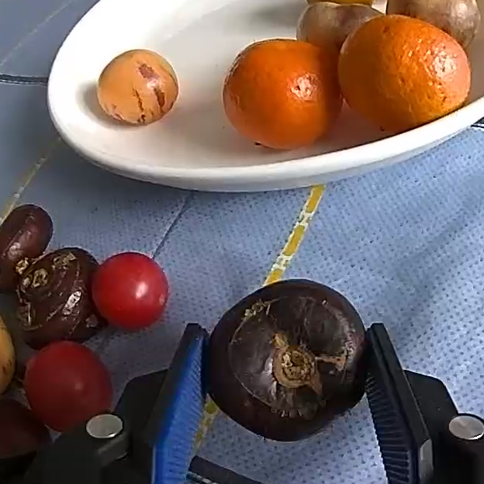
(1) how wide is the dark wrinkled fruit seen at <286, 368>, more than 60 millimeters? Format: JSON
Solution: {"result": false}
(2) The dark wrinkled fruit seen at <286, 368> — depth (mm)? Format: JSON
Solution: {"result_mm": 105}
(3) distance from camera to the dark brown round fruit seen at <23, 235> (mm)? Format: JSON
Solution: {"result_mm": 173}
